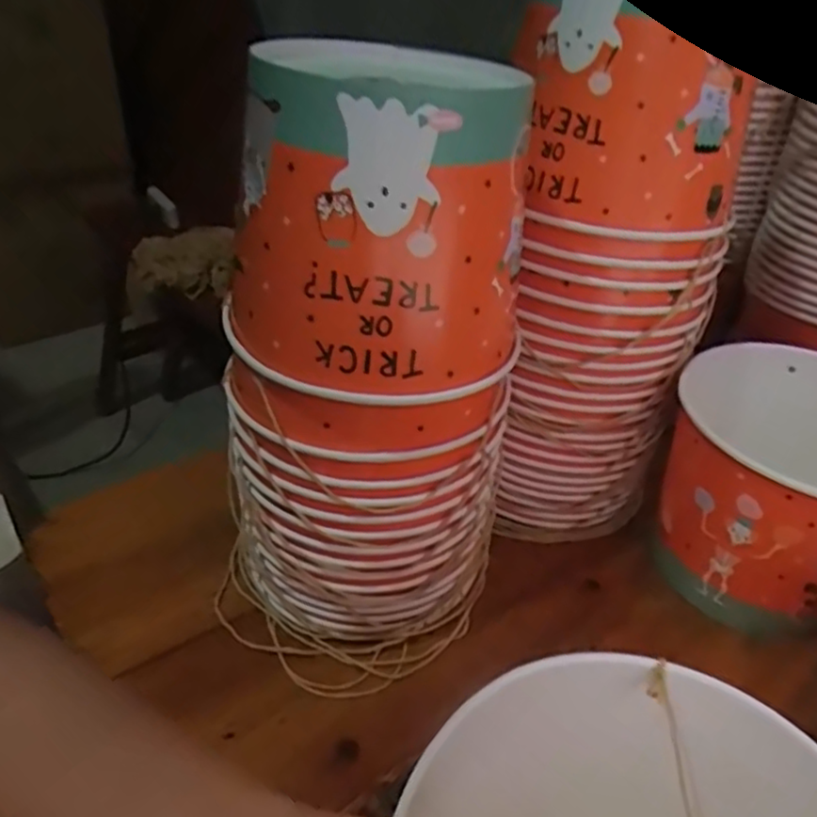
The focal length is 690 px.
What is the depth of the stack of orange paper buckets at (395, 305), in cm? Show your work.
Opposite edges: (383, 42), (348, 641)
True span ≈ 33.2 cm
Span in pixels = √((383 − 348)² + (641 − 42)²) = 600 px
Depth = focal length × true span / span in pixels = 690 × 33.2 / 600 = 38.2 cm
